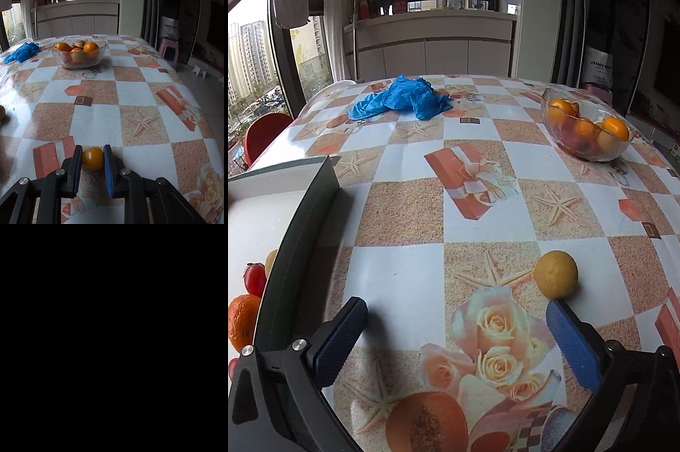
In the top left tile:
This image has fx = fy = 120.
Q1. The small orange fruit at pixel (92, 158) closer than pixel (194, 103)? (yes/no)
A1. Yes.

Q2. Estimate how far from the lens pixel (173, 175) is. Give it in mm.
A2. 109 mm.

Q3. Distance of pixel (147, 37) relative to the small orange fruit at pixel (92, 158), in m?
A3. 1.581 m.

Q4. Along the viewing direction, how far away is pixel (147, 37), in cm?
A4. 125.9 cm.

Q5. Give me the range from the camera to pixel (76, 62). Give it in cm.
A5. 21.7 cm.

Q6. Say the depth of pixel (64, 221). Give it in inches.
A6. 2.7 in.

